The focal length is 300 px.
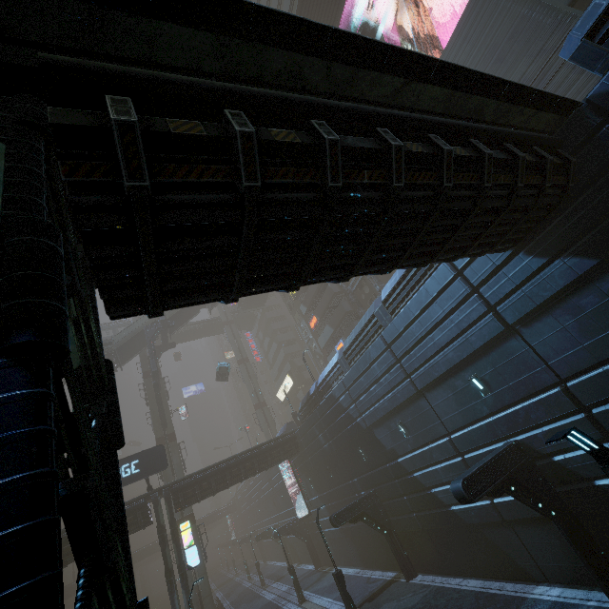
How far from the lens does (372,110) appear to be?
5418 millimetres

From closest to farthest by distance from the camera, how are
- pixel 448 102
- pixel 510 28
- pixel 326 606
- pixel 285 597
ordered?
pixel 448 102, pixel 510 28, pixel 326 606, pixel 285 597

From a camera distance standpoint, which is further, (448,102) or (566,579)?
(566,579)

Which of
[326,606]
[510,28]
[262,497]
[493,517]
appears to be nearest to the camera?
[493,517]

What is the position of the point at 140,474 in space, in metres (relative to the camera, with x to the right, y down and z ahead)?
(-12.83, 13.27, 23.80)

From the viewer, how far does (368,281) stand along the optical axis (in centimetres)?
3619

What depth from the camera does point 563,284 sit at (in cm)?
953

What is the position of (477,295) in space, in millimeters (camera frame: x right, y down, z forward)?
(6842, -358, 12062)

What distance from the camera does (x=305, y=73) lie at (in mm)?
4969

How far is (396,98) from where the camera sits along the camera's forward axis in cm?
605

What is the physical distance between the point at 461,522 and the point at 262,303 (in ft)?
157

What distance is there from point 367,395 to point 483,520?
8.04m

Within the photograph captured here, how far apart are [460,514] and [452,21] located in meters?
53.8

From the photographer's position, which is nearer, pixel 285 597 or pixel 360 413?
pixel 360 413

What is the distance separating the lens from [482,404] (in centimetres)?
1290

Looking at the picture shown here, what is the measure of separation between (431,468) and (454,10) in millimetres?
52352

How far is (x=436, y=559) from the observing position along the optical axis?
1709cm

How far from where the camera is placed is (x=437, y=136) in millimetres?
5965

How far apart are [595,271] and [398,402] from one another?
10.9 m

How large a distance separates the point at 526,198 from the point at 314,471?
95.6 ft

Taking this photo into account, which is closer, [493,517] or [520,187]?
[520,187]

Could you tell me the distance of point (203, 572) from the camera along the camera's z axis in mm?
30391

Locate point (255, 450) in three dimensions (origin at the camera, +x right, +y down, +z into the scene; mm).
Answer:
(-4705, 14023, 29234)
